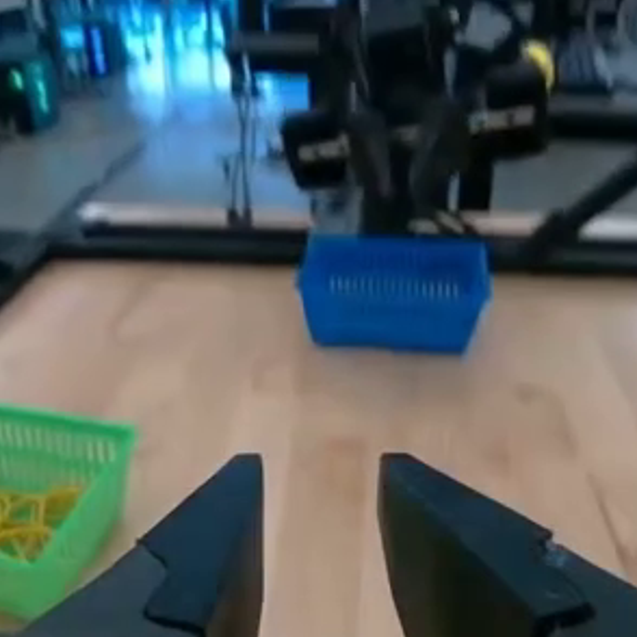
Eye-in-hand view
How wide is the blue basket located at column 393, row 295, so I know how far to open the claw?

14.4 centimeters

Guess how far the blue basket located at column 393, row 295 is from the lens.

54.8 centimeters

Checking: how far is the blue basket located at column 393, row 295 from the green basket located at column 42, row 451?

28.7 centimeters

